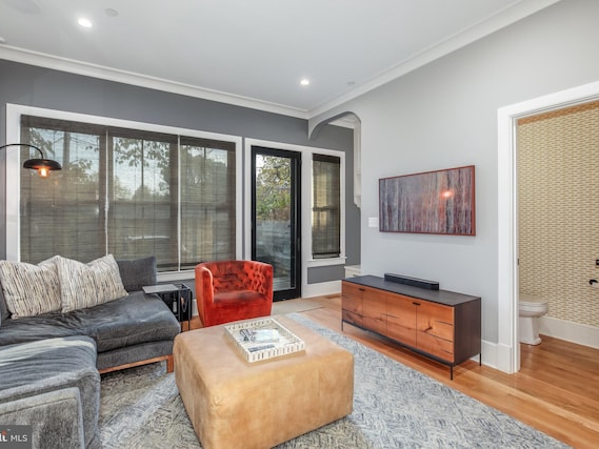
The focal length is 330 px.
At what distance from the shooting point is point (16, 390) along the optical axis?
1298mm

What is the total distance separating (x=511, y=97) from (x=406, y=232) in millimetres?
1470

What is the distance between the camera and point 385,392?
7.57ft

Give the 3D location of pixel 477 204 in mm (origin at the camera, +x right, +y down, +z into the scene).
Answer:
(1522, -171, 2822)

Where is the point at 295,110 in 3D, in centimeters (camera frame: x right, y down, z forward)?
(-6, -168, 486)

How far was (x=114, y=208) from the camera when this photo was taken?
3.61m

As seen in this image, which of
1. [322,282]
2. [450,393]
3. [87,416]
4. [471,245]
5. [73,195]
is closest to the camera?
[87,416]

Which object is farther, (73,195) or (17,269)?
(73,195)

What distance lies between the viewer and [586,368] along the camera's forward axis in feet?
8.78

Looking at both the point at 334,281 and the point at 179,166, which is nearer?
the point at 179,166

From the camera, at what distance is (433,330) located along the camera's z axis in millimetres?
2647

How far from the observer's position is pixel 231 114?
4.35 m

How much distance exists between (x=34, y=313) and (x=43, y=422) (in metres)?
1.91

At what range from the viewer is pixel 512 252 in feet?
8.55

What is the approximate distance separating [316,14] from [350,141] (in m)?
3.09

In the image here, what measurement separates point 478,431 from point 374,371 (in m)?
0.85

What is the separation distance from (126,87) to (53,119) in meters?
0.82

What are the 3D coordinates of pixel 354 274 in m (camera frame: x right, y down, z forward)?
(0.88, 0.82, 5.31)

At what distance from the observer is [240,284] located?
3.88 meters

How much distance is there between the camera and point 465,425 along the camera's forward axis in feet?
6.36

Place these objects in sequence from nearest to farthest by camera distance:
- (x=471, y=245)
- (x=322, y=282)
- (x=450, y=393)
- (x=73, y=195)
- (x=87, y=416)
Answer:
(x=87, y=416) < (x=450, y=393) < (x=471, y=245) < (x=73, y=195) < (x=322, y=282)

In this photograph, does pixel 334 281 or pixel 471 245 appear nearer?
pixel 471 245

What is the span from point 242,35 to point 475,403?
3352mm
